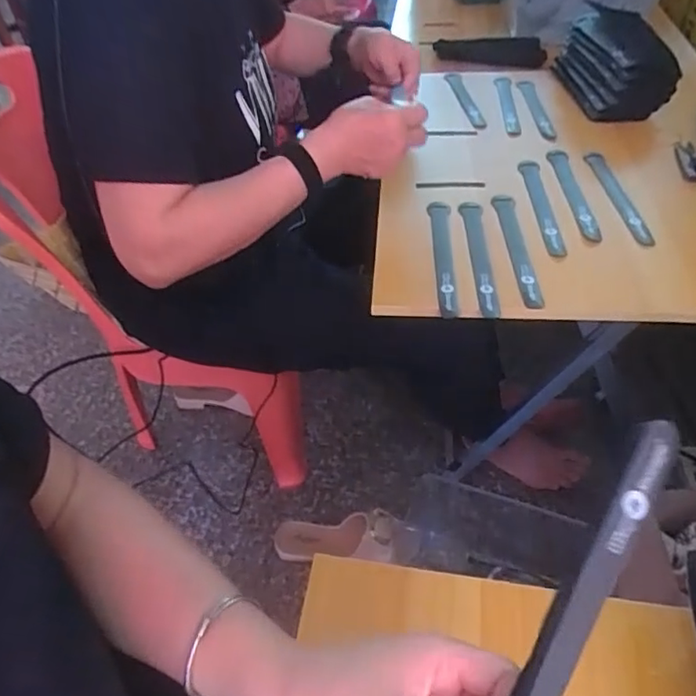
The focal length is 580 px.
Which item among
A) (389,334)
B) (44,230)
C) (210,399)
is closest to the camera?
(389,334)

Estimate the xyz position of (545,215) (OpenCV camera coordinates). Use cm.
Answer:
(23.6, -15.9, 69.6)

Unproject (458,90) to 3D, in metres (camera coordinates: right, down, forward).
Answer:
(0.195, -0.454, 1.026)

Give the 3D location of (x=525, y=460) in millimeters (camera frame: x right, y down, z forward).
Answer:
(324, 205, 1063)

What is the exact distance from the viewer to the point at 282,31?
1082mm

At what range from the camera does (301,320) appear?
2.544 feet

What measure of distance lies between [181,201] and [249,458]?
2.251 feet

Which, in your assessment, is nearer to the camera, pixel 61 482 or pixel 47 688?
pixel 47 688

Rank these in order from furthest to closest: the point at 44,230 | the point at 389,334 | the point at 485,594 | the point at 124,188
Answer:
the point at 44,230 > the point at 389,334 > the point at 124,188 > the point at 485,594

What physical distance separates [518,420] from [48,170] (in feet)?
3.11

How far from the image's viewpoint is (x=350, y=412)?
1.23 metres

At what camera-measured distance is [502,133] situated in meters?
0.89

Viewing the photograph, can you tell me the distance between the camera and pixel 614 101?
864mm

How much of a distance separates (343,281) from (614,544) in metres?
0.58

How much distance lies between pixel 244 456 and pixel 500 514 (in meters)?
0.51

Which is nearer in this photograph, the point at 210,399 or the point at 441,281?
the point at 441,281

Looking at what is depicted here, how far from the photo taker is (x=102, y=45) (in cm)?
79.8

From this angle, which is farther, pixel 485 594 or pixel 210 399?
pixel 210 399

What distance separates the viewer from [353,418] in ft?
3.97

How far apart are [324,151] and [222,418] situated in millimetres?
769

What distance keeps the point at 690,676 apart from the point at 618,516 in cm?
21.5

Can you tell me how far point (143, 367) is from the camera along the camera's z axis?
3.129 ft

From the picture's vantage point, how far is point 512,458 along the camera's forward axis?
3.499ft
